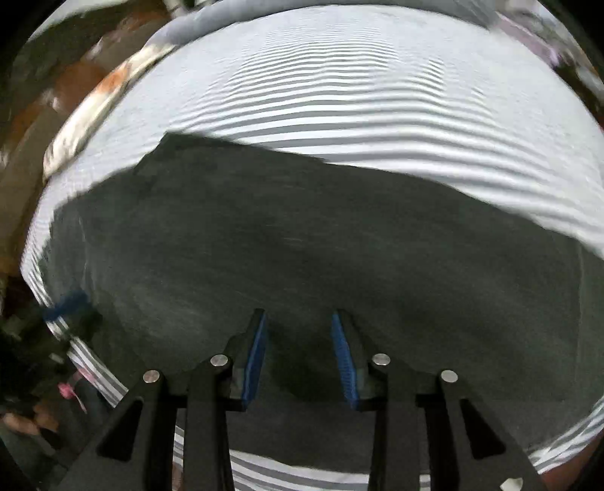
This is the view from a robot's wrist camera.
Operator: Am I right that the spot at pixel (234,129) is closer to the camera than the spot at pixel (367,267), or not? True or false?
Robot: False.
Operator: Which one's nearer, the spot at pixel (328,386) or the spot at pixel (268,133)?
Robot: It's the spot at pixel (328,386).
Operator: How far is the spot at pixel (394,223) from me, looking through this camera in centimetres?
Robot: Approximately 13.1 cm.
Operator: Checking: how far is the spot at pixel (399,437) from my camera right now in centimetres?
Robot: The depth is 4.3 cm.
Operator: The spot at pixel (329,377) is how far from the camera in centimetres?
Robot: The depth is 11.3 cm.
